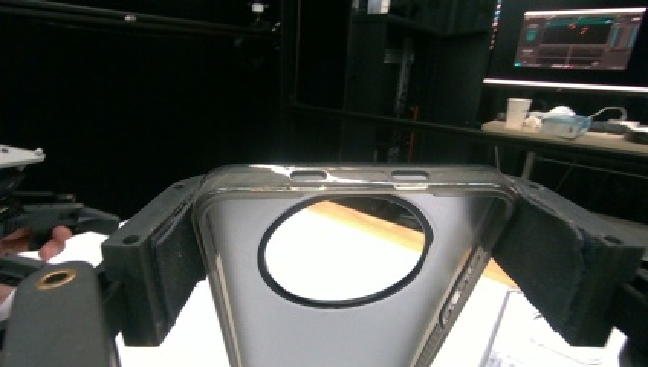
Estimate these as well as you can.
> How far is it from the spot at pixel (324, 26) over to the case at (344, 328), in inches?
60.9 inches.
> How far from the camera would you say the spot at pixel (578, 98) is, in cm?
136.9 centimetres.
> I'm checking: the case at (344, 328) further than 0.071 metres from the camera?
Yep.
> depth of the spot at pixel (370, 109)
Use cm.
169.3 centimetres.
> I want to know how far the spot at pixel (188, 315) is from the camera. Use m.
0.355 metres.
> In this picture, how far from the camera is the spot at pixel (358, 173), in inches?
3.0 inches.
